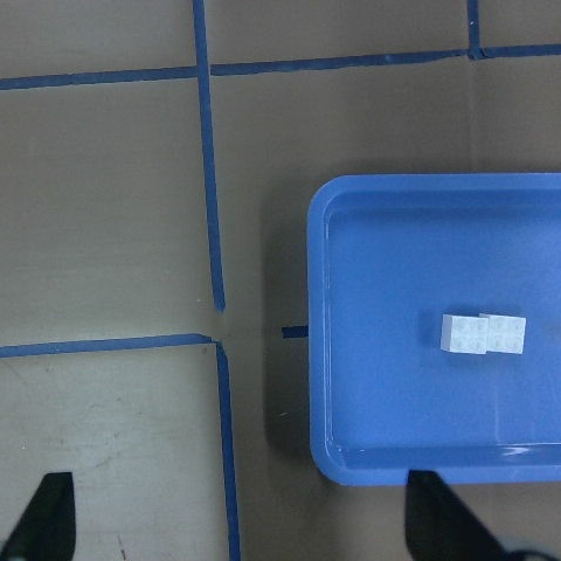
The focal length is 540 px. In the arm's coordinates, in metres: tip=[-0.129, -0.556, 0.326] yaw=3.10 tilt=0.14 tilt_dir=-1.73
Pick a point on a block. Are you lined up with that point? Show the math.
Block: at (463, 333)
Going straight down, the gripper lands at: (212, 354)
Error right in the picture ~ 0.219 m
Error up in the picture ~ 0.015 m
Picture right, in the arm's axes = (cos(yaw), sin(yaw)) = (cos(3.10), sin(3.10)) = (-0.999, 0.042)
Picture up, in the arm's axes = (-sin(yaw), cos(yaw)) = (-0.042, -0.999)
Move = error right * picture right + error up * picture up = 0.219 * (-0.999, 0.042) + 0.015 * (-0.042, -0.999) = (-0.219, -0.006) m
Goal = tip + move = (-0.129, -0.556) + (-0.219, -0.006) = (-0.348, -0.562) m
Distance to move = sqrt((-0.219)**2 + (-0.006)**2) = 0.219 m
Lined up (within 0.02 m)? 0.219 >= 0.02, so no
